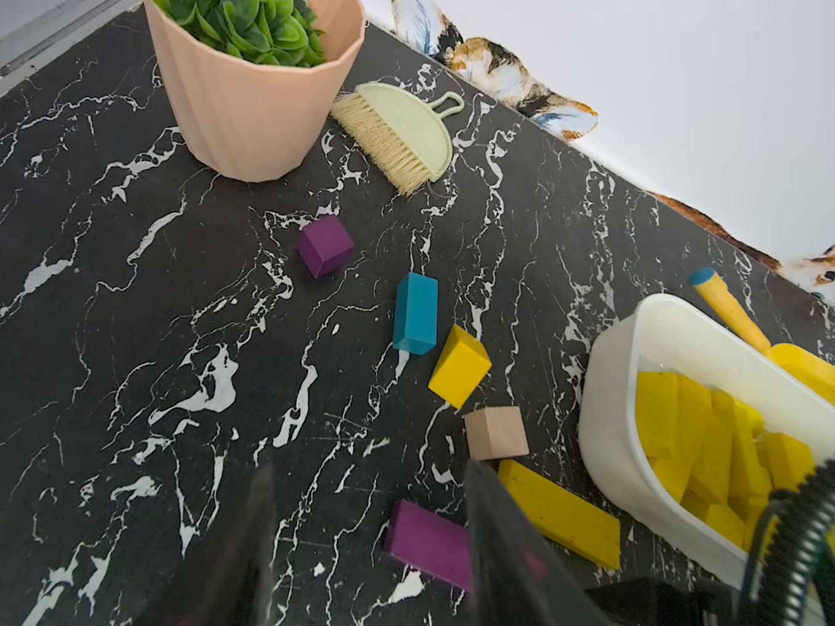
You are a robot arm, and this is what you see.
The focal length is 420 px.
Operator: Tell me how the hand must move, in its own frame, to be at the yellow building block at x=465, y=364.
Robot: 7 cm to the right, 11 cm down, 17 cm forward
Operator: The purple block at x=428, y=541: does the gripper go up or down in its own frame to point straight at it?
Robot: down
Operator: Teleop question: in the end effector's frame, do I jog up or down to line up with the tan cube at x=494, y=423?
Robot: down
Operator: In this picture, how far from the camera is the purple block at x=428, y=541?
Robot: 25 cm
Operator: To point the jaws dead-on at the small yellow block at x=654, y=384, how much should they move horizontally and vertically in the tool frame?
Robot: 21 cm to the right, 13 cm down
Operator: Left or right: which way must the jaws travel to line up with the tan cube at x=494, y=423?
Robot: right
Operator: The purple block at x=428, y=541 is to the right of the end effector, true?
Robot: yes
